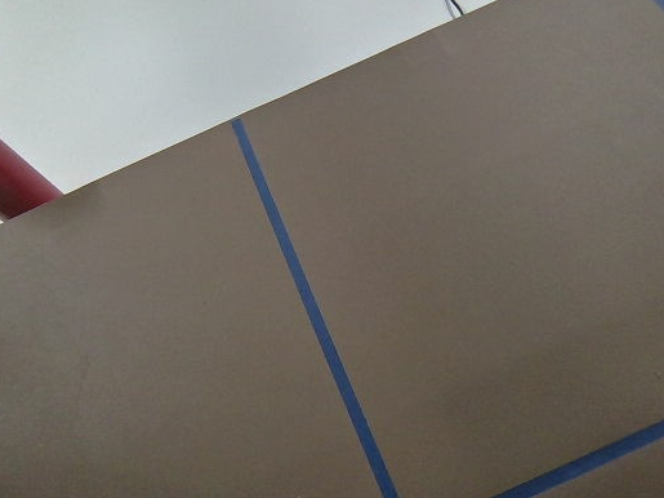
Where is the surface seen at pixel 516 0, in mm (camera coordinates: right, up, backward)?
(176, 236, -581)

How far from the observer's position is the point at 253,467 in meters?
0.439

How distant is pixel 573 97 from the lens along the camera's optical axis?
20.63 inches

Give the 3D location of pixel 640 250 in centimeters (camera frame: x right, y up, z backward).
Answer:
(23.5, -0.2, -45.6)

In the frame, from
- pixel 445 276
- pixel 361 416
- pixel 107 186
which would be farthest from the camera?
pixel 107 186

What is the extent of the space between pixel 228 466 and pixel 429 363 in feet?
0.556

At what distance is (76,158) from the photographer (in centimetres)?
73.9

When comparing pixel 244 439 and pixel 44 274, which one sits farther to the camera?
pixel 44 274

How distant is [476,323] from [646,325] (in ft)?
0.395

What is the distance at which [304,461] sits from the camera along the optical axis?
1.425 ft

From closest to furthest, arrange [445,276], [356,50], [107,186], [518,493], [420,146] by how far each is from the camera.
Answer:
[518,493]
[445,276]
[420,146]
[107,186]
[356,50]

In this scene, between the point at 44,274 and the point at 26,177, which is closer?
the point at 44,274

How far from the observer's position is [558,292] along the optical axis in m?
0.454

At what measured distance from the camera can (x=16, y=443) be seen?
481mm

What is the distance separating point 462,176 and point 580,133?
0.105 m

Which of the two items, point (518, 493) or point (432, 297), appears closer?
point (518, 493)

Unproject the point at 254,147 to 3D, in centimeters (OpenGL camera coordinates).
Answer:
(-7.2, 9.4, -56.3)

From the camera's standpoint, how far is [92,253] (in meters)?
0.546

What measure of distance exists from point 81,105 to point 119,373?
16.82 inches

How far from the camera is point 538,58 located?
548 millimetres

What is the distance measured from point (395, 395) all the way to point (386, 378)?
14 mm

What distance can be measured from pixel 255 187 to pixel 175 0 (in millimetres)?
420

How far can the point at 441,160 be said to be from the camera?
521mm
